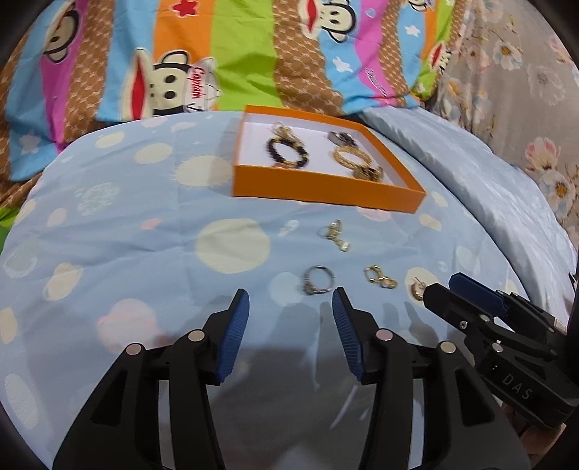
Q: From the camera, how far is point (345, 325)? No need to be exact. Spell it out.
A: Nine centimetres
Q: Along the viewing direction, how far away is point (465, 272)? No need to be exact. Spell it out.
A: Nineteen centimetres
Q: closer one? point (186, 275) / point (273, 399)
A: Point (273, 399)
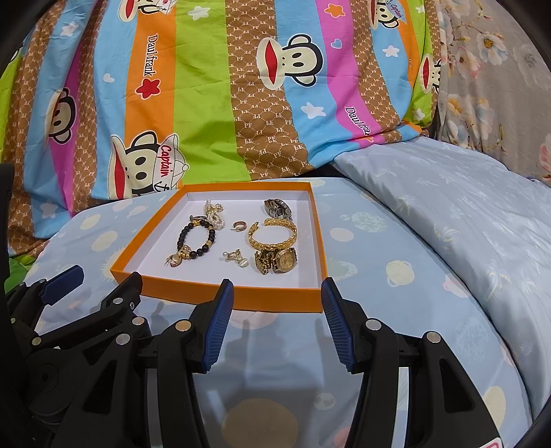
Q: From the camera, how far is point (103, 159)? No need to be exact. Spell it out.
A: Thirty-nine centimetres
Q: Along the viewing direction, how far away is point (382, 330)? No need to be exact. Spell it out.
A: Seven centimetres
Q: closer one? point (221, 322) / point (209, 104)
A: Point (221, 322)
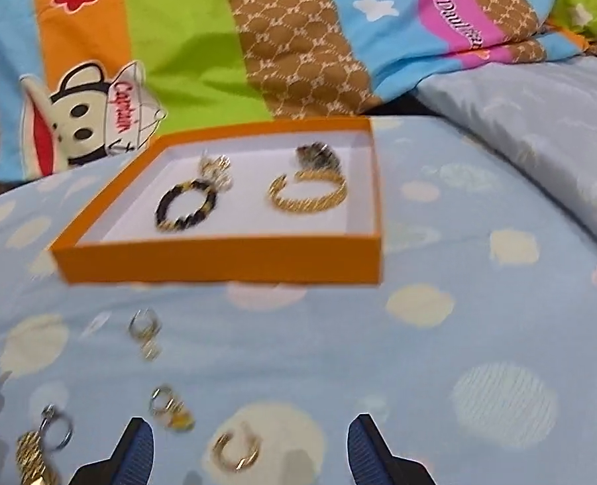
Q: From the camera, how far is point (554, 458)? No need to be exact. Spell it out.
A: Thirteen centimetres
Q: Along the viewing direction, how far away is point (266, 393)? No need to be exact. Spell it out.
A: Seventeen centimetres
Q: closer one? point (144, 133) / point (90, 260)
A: Point (90, 260)
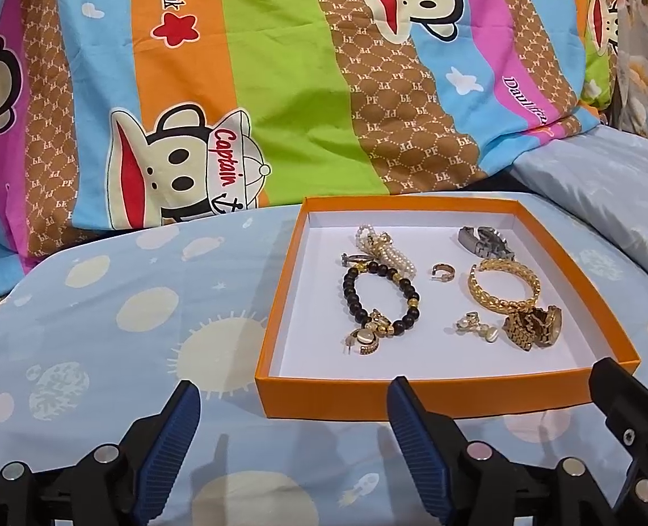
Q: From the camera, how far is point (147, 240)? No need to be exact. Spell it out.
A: Thirty-three centimetres
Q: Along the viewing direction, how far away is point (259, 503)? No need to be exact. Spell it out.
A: Twelve centimetres
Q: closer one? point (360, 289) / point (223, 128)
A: Point (360, 289)
